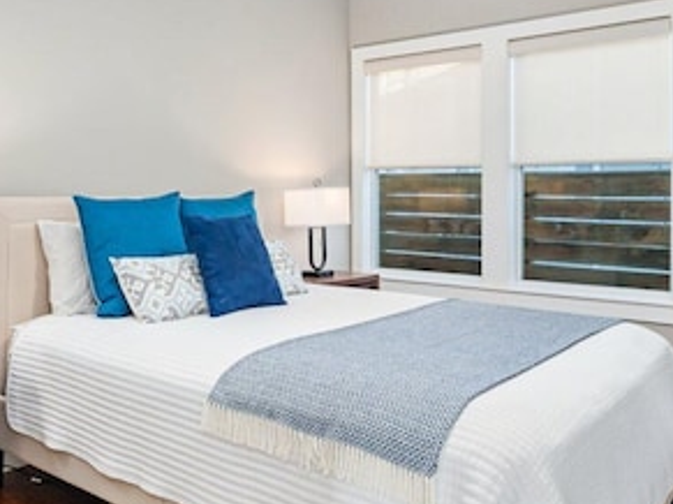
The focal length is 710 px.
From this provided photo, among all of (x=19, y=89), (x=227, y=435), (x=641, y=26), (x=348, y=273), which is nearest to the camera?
(x=227, y=435)

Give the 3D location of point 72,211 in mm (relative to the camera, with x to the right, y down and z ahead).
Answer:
(-1183, -184, 3111)

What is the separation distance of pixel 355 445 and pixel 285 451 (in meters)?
0.22

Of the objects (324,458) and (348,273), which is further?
(348,273)

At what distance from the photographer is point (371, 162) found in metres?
5.06

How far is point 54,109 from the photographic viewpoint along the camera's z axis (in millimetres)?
3185

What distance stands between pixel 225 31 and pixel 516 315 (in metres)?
2.41

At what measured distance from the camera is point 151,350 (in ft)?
7.63

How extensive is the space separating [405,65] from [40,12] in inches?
97.0

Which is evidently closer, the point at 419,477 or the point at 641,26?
the point at 419,477

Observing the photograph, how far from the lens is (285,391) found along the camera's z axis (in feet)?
6.24

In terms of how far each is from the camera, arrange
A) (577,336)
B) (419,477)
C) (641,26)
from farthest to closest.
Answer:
1. (641,26)
2. (577,336)
3. (419,477)

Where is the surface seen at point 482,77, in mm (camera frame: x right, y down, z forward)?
(894, -1089, 4405)

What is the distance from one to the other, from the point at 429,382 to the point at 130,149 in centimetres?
230

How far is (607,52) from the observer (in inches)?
158

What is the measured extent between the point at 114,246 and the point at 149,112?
3.35ft

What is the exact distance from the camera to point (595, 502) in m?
1.71

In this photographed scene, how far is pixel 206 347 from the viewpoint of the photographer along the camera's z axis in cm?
230

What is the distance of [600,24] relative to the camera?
3943mm

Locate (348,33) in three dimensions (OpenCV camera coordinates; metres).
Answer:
(0.08, -1.56, 4.99)

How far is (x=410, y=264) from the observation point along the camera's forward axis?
16.4 ft

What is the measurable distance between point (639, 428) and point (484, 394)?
0.55 meters

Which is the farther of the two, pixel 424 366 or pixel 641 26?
pixel 641 26
